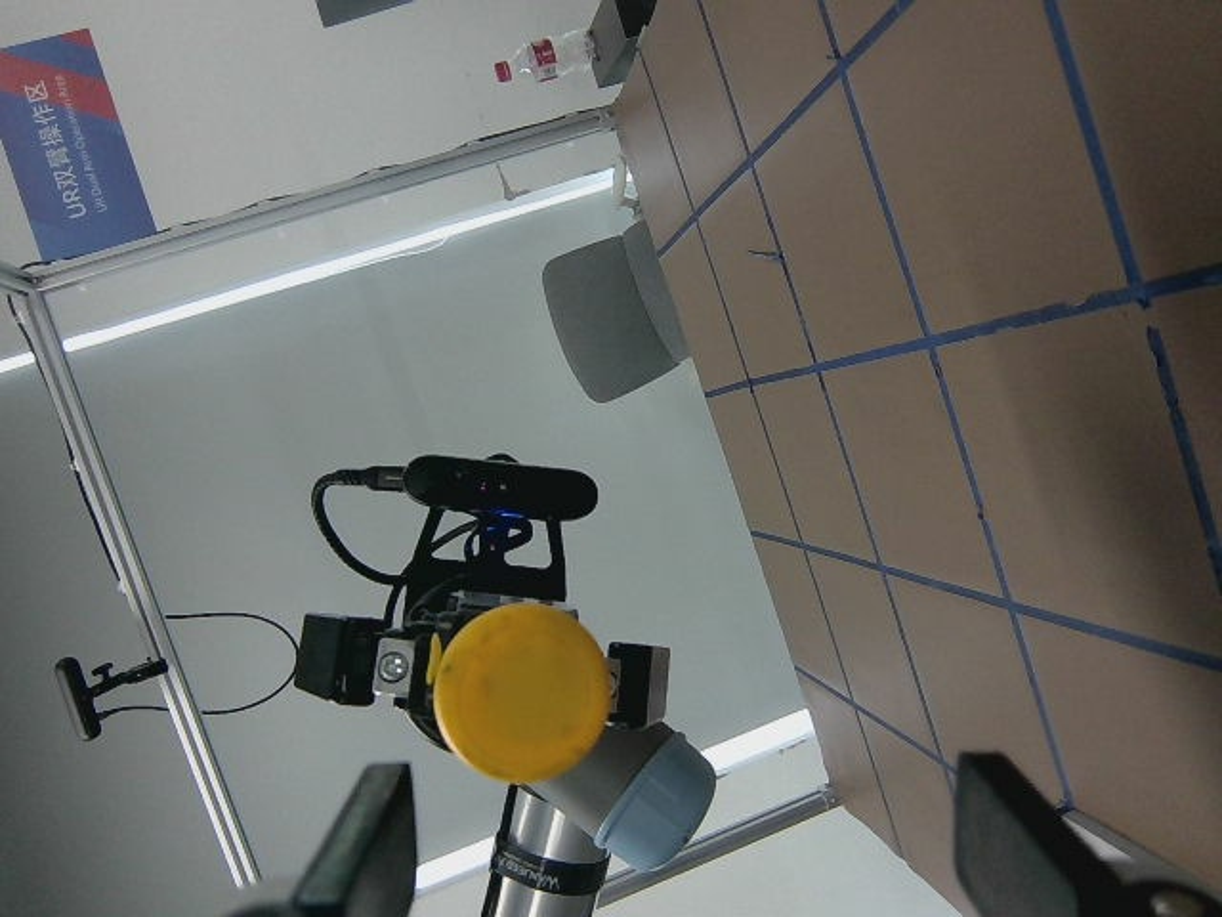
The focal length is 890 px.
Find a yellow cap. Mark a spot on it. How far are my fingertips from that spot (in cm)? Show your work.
Where the fingertips would meet: pixel (680, 778), depth ≈ 16.0 cm
Yellow cap: pixel (524, 682), depth ≈ 19.8 cm
Forward = object depth - fingertip depth = 19.8 - 16.0 = 3.8 cm
Right of the fingertips ≈ -3.2 cm
Down from the fingertips ≈ -0.8 cm
Distance = √(forward² + right² + down²) = √(3.8² + (-3.2)² + (-0.8)²) = 5.0 cm
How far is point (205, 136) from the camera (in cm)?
237.7
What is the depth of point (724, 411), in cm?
138.1
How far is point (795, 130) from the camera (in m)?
0.86
